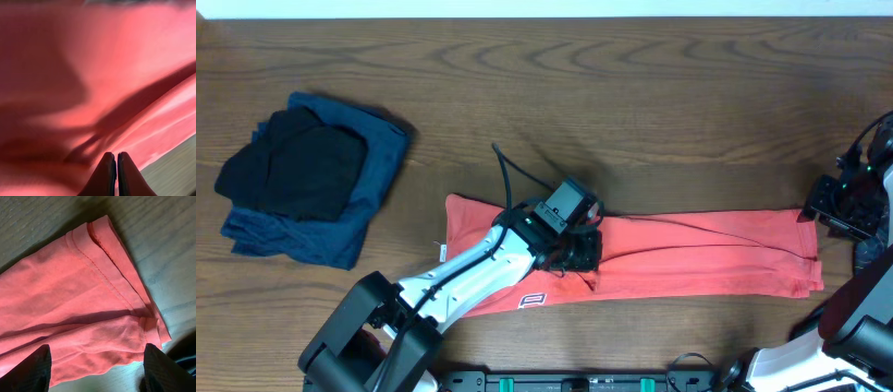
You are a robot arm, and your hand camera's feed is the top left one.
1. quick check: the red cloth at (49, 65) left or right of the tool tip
left
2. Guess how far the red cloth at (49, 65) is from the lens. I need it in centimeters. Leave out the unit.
10.6
